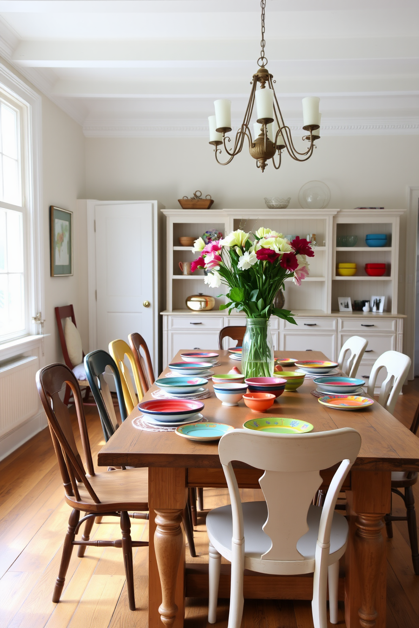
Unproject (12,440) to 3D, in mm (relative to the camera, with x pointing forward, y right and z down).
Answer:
(3684, -1453, 933)

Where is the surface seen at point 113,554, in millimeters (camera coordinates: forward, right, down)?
(2350, -452, 1134)

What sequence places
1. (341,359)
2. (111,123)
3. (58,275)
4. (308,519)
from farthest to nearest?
(111,123), (58,275), (341,359), (308,519)

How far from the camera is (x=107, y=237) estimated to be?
5352 mm

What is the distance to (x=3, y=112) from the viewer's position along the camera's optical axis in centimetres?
379

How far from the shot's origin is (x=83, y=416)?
6.80 ft

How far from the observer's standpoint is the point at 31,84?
4141mm

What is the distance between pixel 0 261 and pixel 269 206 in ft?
9.58

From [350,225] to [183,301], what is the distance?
2137 millimetres

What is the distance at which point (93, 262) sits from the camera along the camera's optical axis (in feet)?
17.7

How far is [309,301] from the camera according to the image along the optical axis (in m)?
5.84

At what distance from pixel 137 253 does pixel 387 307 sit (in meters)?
2.89

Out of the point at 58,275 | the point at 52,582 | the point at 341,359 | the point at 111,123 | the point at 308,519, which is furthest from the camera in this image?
the point at 111,123

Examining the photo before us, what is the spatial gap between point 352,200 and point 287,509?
16.1 feet

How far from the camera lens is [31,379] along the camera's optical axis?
154 inches

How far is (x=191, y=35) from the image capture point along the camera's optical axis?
3.69 metres

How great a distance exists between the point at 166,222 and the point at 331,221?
72.1 inches

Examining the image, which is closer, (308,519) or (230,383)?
(308,519)

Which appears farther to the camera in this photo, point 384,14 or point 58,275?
point 58,275

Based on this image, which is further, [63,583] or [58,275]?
[58,275]

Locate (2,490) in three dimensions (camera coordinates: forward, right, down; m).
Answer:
(2.99, -1.24, 1.06)

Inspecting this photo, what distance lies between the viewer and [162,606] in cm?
168

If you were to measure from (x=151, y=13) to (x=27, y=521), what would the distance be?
10.8 ft
